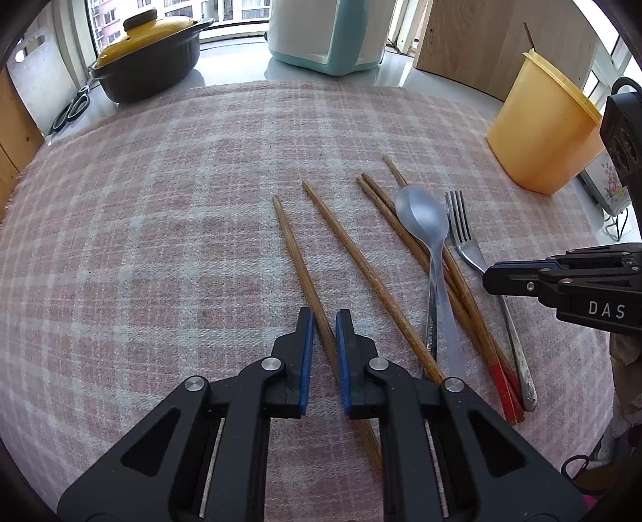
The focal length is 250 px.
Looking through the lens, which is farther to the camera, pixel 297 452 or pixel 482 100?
pixel 482 100

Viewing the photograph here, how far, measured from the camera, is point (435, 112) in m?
0.240

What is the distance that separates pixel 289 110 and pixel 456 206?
0.168 meters

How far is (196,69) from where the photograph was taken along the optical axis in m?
0.247

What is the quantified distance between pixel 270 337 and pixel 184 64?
336 millimetres

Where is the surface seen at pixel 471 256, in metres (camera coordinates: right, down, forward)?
(0.107, 0.002, 0.155)

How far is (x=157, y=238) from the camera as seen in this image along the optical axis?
0.134m

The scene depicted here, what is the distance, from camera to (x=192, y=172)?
158 mm

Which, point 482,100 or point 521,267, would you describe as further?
point 482,100

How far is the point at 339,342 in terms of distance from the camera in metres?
0.101

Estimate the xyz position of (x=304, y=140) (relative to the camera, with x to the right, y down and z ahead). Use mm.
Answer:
(-14, -91, 184)

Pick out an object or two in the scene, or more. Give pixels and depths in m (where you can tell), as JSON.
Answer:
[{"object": "teal-and-white bin", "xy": [321, 36]}, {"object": "pot", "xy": [148, 60]}, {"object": "yellow tub", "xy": [541, 124]}, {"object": "plaid cloth", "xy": [160, 240], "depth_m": 0.134}, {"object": "spoon", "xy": [425, 217], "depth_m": 0.151}]

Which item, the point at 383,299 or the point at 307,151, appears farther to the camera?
the point at 307,151

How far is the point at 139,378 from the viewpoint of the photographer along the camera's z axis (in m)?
0.097

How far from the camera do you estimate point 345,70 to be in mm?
220

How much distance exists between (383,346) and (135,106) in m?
0.360

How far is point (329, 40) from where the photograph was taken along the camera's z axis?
0.199 metres

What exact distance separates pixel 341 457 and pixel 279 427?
0.036 metres
